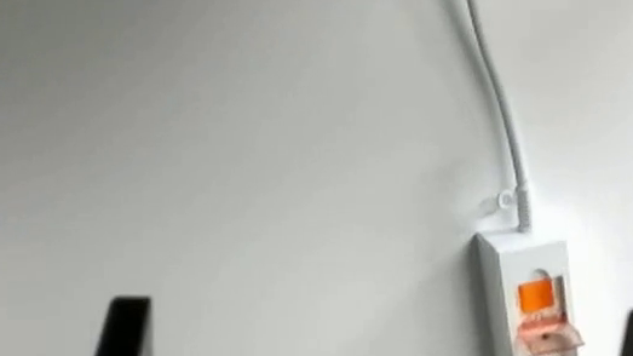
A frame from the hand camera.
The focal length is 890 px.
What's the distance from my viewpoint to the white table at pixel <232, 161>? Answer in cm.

That's 58.2 cm.

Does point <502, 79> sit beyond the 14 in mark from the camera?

yes

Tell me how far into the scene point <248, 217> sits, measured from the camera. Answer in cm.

Looks like 59.3 cm.

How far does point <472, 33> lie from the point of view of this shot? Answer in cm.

58.2 cm, roughly.

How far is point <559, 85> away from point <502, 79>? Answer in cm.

3.8 cm

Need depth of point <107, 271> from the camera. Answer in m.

Its depth is about 0.590 m.

